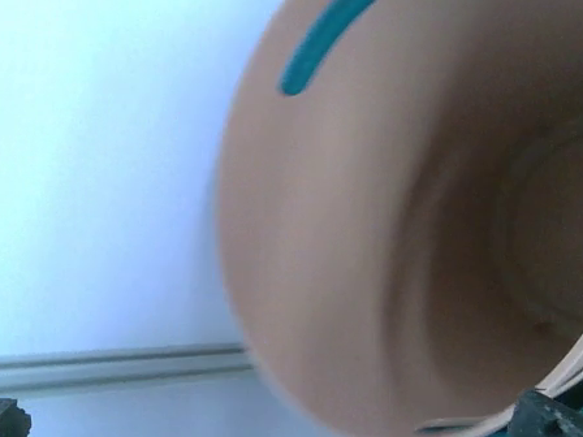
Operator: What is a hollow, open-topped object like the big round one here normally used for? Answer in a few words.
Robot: Holding things
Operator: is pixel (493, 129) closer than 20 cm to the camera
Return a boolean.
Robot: False
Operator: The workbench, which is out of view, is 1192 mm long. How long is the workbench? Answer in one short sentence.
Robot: The workbench is 1192 mm long.
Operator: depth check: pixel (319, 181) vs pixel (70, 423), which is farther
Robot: Pixel (70, 423).
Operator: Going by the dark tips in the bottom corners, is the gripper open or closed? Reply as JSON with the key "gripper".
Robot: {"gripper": "open"}
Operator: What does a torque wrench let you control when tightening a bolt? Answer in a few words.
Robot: How much torque is applied
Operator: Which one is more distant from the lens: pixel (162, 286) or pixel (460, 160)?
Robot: Pixel (162, 286).
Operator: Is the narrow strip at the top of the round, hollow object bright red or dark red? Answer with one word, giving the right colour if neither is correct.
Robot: Teal
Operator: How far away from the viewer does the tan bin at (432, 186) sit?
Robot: About 38.6 cm.
